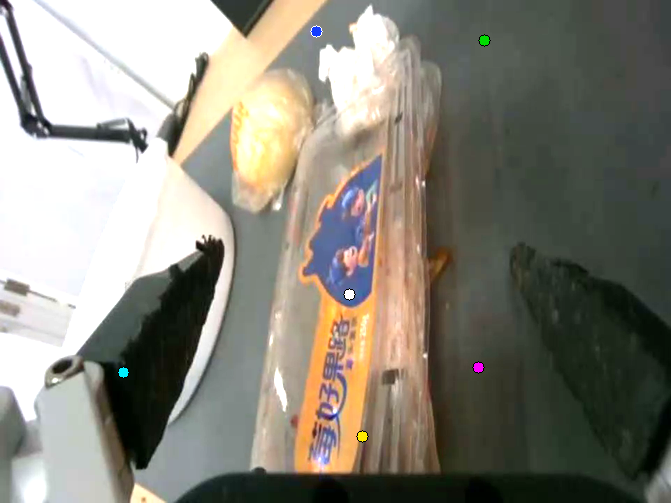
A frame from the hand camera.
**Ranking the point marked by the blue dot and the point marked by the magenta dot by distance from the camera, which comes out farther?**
The point marked by the blue dot.

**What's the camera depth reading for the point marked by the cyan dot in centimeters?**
The depth is 7.0 centimetres.

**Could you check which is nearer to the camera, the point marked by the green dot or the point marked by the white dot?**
Closer: the point marked by the white dot

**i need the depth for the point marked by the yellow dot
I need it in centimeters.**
It's about 12.8 centimetres away.

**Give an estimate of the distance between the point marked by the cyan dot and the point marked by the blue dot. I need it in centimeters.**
roughly 36.4 centimetres

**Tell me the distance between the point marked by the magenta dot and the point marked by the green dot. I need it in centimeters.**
That's roughly 14.3 centimetres.

